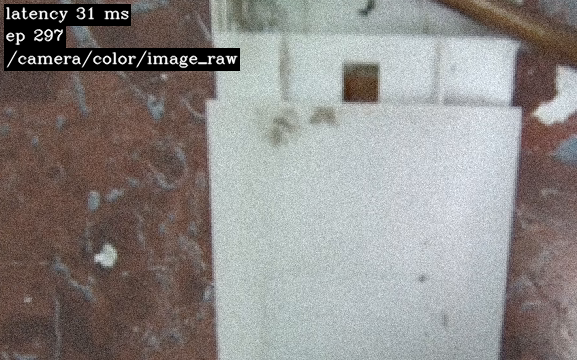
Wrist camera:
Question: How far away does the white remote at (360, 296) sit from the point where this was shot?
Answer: Somewhere near 0.071 meters.

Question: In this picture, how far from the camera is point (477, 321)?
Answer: I'd say 0.068 meters.

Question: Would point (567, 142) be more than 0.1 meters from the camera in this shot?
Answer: No

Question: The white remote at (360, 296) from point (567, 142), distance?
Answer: ~0.047 meters

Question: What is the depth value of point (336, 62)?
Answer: Around 0.071 meters.

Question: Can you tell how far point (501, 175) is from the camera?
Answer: 0.065 meters or so.

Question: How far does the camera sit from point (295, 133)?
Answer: Maybe 0.071 meters.

